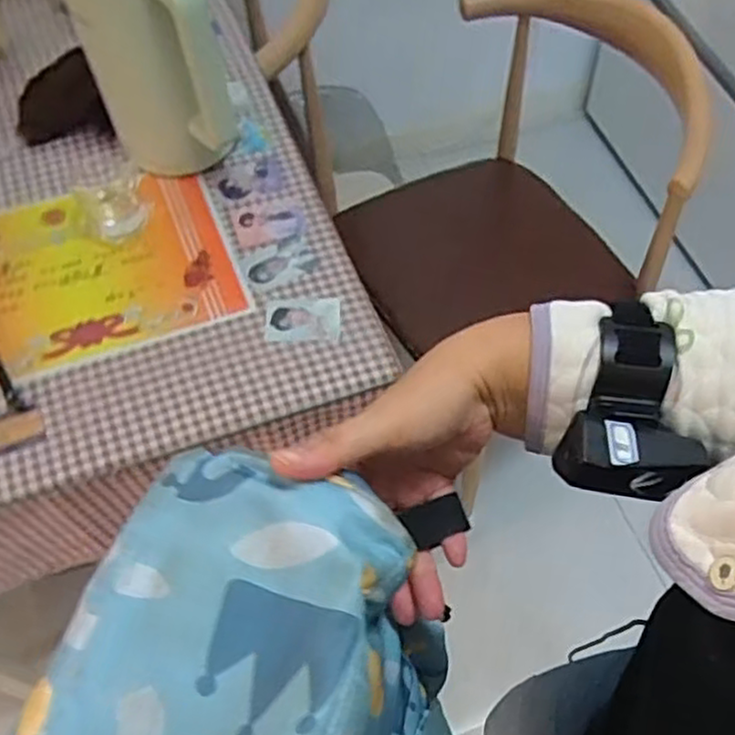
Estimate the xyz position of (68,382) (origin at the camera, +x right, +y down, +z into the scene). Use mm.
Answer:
(-322, 30, 832)

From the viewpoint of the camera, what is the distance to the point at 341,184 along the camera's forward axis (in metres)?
1.726

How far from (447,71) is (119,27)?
116.3 centimetres

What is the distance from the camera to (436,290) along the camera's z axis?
53.97 inches

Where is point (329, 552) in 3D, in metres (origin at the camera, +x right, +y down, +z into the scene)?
(-0.016, 0.081, 0.301)

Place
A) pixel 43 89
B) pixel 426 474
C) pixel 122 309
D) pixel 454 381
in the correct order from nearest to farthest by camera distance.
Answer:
pixel 454 381 < pixel 426 474 < pixel 122 309 < pixel 43 89

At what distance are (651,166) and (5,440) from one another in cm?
169.9

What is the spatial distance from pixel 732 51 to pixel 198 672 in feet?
4.557

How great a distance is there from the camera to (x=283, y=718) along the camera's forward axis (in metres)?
0.270

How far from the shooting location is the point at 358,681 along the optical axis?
283mm

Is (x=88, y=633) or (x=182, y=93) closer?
(x=88, y=633)

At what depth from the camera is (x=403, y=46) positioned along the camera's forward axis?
1834 millimetres

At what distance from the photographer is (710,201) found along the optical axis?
1569mm

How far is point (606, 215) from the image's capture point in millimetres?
2056

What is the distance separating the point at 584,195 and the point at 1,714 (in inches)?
73.12

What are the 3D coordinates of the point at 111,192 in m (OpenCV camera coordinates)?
(-0.293, -0.183, 0.945)

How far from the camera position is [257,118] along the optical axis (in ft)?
3.529

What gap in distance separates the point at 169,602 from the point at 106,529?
1.955ft

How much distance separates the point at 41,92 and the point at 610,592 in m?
1.133

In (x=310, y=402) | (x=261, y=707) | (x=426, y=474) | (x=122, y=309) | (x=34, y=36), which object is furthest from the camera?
(x=34, y=36)

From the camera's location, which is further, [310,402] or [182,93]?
[182,93]

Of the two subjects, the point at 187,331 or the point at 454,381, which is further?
the point at 187,331

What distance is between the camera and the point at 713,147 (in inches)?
56.59
